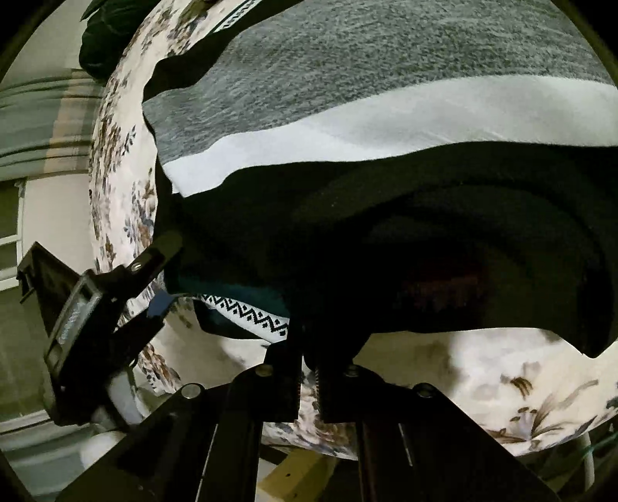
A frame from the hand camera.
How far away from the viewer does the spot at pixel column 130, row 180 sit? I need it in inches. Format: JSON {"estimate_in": 13.7}
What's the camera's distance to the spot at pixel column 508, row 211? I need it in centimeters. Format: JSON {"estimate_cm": 7.9}
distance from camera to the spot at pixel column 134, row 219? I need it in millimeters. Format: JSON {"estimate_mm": 349}
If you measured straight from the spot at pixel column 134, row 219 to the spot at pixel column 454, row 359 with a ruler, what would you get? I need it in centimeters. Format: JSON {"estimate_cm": 49.2}
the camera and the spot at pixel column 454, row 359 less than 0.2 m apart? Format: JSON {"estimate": true}
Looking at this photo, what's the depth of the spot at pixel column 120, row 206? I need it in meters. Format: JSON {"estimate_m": 0.408}
